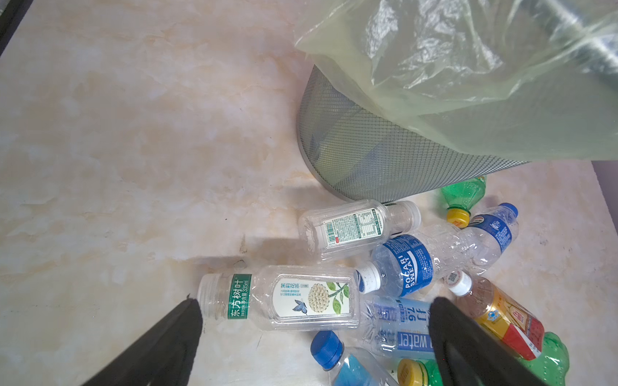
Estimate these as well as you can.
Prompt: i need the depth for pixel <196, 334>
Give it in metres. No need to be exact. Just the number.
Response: 0.10

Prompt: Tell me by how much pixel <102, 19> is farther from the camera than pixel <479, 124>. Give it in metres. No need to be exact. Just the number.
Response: 0.18

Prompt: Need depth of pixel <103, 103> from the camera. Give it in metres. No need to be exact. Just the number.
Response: 0.29

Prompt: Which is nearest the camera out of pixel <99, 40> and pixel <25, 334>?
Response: pixel <25, 334>

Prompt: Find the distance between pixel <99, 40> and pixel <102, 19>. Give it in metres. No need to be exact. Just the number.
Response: 0.03

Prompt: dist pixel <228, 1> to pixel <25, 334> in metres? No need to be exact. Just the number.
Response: 0.45

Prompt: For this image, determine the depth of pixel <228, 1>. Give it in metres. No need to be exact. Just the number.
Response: 0.37

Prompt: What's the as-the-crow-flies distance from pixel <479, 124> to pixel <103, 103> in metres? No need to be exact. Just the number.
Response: 0.38

